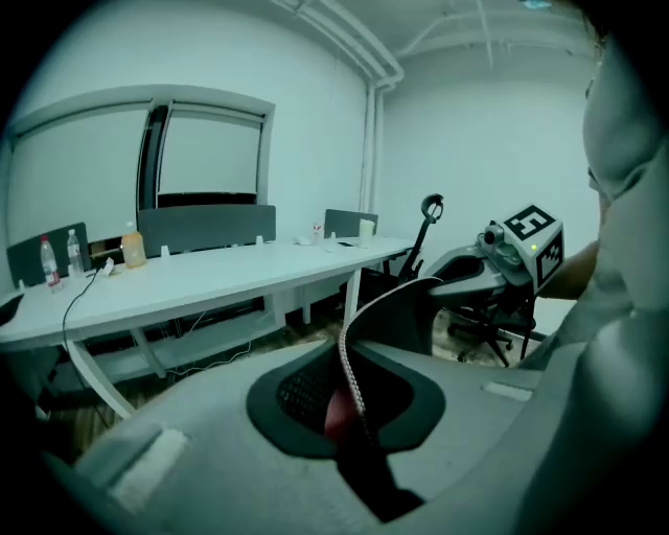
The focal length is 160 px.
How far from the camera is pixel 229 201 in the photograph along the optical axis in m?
0.968

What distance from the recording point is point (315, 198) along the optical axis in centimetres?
125.5

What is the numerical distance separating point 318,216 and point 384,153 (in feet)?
4.166

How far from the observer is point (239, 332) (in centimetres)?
109.6

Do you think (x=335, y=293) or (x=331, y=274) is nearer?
(x=331, y=274)

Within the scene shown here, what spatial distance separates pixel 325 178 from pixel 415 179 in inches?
40.22

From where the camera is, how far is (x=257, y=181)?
105.7 centimetres

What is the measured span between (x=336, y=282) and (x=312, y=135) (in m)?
1.360

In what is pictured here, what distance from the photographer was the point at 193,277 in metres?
0.417

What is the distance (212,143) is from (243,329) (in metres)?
1.412

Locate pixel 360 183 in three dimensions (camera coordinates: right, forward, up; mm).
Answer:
(267, 1637, 904)

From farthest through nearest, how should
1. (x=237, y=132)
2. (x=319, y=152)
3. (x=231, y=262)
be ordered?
(x=319, y=152), (x=237, y=132), (x=231, y=262)

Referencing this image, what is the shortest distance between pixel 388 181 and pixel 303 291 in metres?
1.580

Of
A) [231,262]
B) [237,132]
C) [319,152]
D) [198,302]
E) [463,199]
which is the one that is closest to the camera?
[198,302]

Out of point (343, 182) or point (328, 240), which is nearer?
point (328, 240)

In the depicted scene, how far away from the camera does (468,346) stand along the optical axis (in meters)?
1.076

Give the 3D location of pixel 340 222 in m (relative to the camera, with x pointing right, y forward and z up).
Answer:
(0.037, 1.374, 0.377)

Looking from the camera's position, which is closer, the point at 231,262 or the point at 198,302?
the point at 198,302

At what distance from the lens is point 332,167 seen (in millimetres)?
1306

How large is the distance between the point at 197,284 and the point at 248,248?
0.503 metres

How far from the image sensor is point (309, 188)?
1192 mm

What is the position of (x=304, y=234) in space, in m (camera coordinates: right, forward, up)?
(-0.256, 1.263, 0.244)

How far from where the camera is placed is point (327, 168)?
1.270 meters
